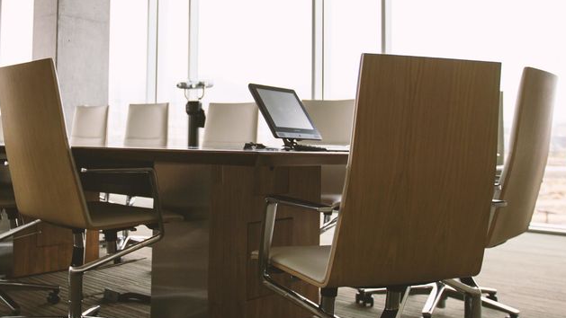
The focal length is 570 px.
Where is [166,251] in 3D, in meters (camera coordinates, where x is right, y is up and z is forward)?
(-0.52, -0.40, 2.49)

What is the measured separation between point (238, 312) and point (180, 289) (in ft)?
0.89

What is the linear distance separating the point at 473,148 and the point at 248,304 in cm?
133

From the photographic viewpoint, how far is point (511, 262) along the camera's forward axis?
4679mm

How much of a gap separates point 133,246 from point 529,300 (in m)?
2.41

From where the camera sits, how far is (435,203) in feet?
5.12

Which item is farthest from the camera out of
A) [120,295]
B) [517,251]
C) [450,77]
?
[517,251]

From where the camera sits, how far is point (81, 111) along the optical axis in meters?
5.14

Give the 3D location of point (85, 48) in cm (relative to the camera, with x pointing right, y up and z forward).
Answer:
(-313, 175, 858)

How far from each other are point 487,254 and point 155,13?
6.00 m

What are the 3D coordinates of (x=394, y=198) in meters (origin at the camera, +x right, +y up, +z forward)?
(0.26, -0.10, 1.50)

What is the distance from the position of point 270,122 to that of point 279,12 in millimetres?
5051

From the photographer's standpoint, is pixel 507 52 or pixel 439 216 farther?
pixel 507 52

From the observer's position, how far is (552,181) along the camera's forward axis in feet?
19.9

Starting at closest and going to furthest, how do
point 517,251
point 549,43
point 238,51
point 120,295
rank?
point 120,295 < point 517,251 < point 549,43 < point 238,51

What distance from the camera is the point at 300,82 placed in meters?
7.25

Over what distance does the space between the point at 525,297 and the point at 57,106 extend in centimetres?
292

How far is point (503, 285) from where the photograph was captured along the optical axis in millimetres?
3935

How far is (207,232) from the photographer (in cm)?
232

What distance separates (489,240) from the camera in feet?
7.46

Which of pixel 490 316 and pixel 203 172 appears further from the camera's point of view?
pixel 490 316

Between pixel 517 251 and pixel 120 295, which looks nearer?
pixel 120 295

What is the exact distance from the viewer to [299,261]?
1699 millimetres
